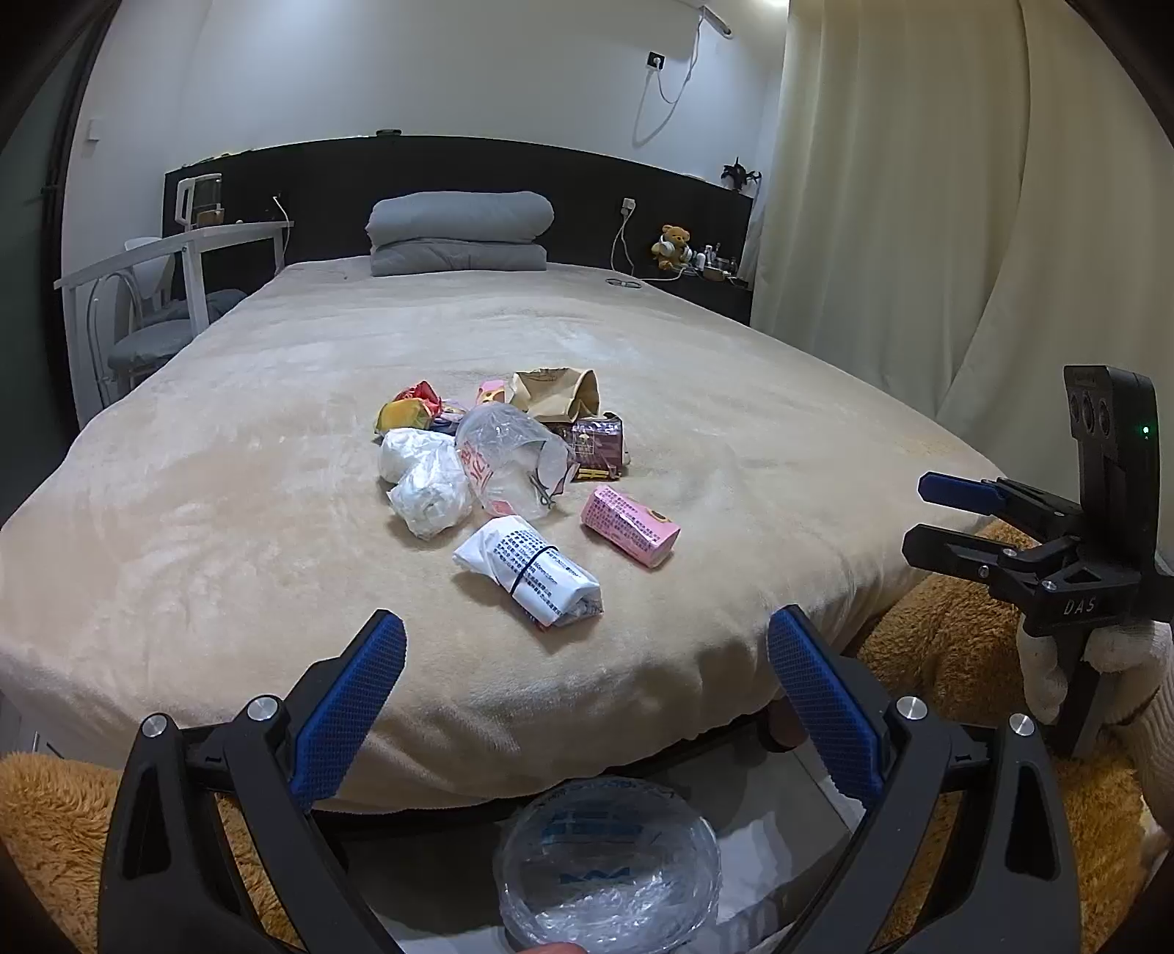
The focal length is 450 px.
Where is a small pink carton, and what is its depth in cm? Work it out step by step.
Position in the image: (646, 534)
Edge pixels: (616, 545), (643, 505)
Size in the image = sqrt((643 - 616)**2 + (545 - 505)**2) = 48 px
Actual size ~ 3.3 cm
Depth = focal length * actual size / size in the image = 450 * 3.3 / 48 = 30.9 cm
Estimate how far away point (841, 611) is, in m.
0.35
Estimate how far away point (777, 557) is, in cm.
33.1
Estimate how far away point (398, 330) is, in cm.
63.0
